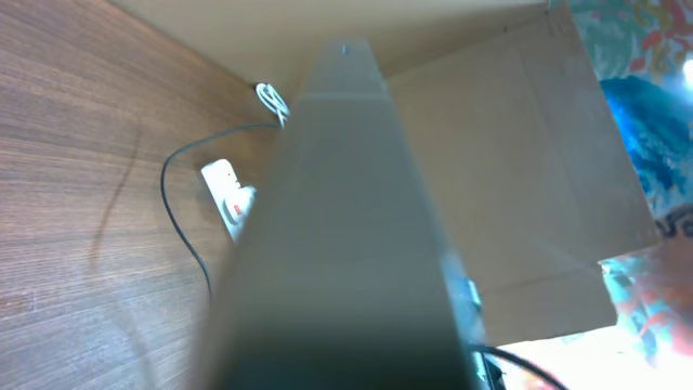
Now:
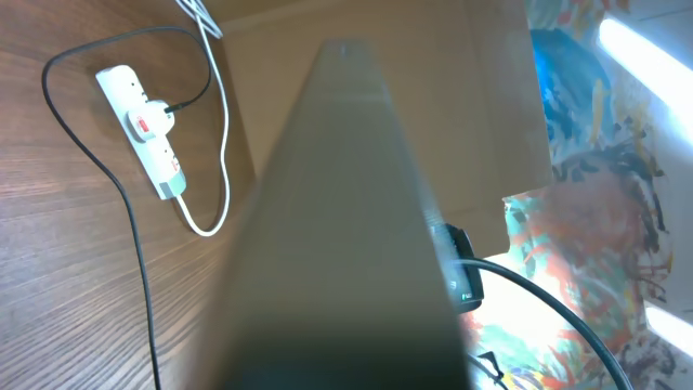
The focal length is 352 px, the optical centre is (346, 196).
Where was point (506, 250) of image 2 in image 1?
[613, 322]
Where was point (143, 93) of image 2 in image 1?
[236, 181]
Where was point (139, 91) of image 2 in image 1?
[233, 180]
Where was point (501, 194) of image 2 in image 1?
[597, 257]
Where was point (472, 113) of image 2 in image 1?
[549, 172]
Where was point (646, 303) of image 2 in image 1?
out of view
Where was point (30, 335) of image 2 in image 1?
out of view
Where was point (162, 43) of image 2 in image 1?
[251, 137]
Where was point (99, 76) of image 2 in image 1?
[203, 170]
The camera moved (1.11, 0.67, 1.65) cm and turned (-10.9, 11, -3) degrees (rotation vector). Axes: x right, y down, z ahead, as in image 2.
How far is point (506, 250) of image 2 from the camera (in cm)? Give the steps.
Same point in image 1: (613, 322)
Lens distortion: small
With the camera's turn undone = (613, 322) rotated by (10.9, -11, 3) degrees = (506, 251)
Shift in y = 251 - 250 = 1 px, too small to triangulate
Depth by eye ≈ 96.0 cm
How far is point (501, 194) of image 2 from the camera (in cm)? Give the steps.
Same point in image 1: (597, 257)
Lens distortion: small
With the camera's turn undone = (597, 257) rotated by (10.9, -11, 3) degrees = (502, 196)
Shift in y = 196 - 194 = 2 px, too small to triangulate
Depth by eye ≈ 93.4 cm
